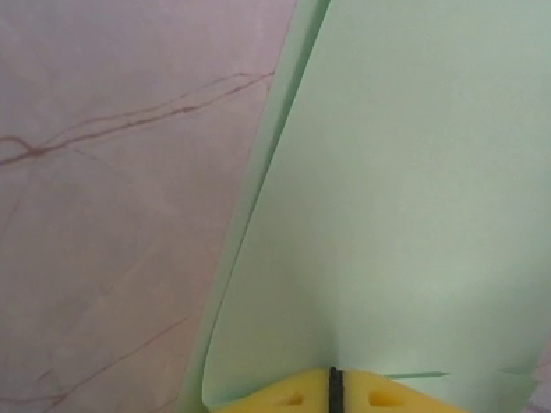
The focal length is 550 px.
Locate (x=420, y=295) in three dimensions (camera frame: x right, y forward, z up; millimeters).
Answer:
(27, 101, -17)

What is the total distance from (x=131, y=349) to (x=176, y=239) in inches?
0.58

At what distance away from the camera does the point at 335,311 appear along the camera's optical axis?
9.0 centimetres

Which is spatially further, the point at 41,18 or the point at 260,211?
the point at 260,211

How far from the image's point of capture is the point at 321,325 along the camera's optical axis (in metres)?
0.089

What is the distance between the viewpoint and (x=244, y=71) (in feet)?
0.221

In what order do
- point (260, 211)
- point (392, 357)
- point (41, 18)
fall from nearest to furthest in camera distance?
point (41, 18), point (260, 211), point (392, 357)

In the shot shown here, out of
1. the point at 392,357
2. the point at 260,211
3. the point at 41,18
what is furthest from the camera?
the point at 392,357

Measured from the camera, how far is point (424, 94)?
8.8 cm

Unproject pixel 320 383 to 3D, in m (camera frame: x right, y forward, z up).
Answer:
(0.007, 0.084, -0.027)

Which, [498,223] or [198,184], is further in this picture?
[498,223]

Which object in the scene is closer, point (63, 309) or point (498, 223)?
point (63, 309)

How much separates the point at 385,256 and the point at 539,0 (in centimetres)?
5.7

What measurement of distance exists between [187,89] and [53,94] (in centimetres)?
1.4

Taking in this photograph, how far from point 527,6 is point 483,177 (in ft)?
0.109

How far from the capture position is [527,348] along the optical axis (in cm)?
13.5

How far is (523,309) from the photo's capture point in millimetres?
127

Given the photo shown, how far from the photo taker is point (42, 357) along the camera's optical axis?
2.50 inches

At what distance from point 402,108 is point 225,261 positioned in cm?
3.7

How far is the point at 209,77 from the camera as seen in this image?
0.065 metres

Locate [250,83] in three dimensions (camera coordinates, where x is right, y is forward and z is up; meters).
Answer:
(-0.003, 0.068, 0.015)

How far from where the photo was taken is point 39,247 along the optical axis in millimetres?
60
